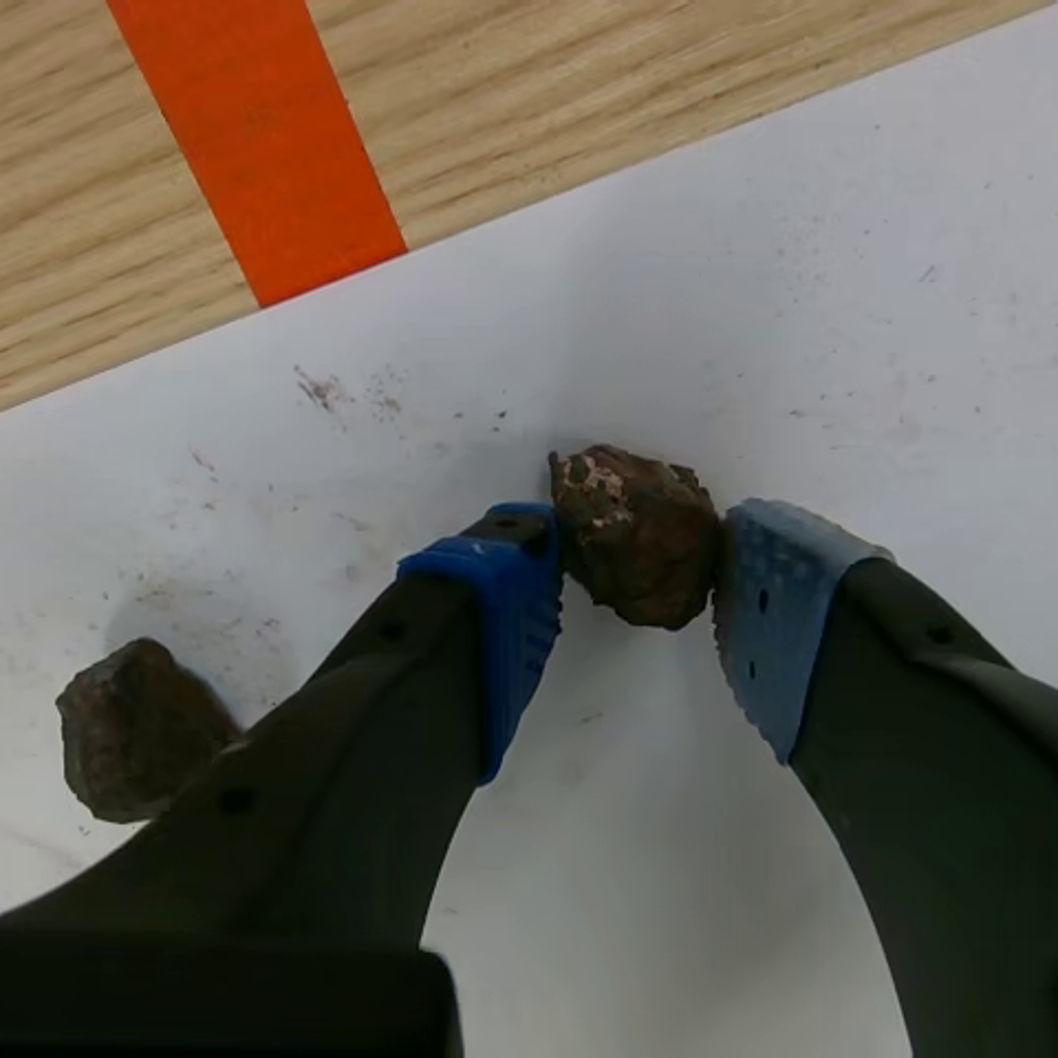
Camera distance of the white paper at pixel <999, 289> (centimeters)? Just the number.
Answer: 10.7
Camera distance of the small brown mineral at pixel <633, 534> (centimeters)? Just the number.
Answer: 12.6
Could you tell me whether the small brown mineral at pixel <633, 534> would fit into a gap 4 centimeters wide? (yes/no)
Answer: Yes
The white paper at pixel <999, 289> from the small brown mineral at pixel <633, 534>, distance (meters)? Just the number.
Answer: 0.057
